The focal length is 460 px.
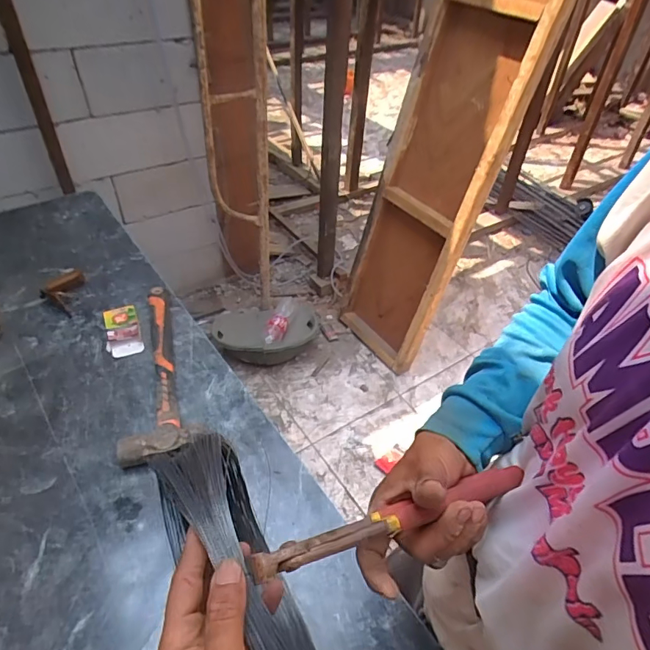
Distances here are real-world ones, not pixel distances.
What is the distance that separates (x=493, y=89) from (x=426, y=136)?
0.27 m

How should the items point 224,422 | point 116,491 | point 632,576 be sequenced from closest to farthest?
point 632,576, point 116,491, point 224,422

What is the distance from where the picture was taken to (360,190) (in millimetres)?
2774

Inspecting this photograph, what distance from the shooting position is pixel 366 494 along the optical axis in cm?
144.7

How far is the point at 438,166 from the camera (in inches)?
59.53

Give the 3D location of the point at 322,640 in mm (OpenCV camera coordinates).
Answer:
(-2, 347, 508)

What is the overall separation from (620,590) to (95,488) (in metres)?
0.60

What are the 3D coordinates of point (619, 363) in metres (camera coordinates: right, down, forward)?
(0.165, 0.021, 0.259)

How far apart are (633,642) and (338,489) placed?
1279mm

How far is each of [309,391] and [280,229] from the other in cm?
104.8

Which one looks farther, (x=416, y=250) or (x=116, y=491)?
(x=416, y=250)

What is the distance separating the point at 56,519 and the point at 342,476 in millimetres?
1008

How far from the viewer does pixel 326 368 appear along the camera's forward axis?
5.911 feet

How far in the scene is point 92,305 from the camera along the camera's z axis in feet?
2.84

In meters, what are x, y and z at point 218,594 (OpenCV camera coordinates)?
(-0.064, 0.162, 0.279)

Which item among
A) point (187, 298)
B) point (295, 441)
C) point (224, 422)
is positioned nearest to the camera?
point (224, 422)

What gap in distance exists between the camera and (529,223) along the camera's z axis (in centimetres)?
257.7

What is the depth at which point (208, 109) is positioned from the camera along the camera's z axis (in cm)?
132.1

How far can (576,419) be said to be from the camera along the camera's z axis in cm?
28.9

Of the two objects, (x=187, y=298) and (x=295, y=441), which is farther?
(x=187, y=298)

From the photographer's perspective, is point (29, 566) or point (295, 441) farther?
point (295, 441)

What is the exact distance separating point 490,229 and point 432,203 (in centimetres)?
114.8

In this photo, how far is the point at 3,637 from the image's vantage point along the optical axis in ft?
1.63
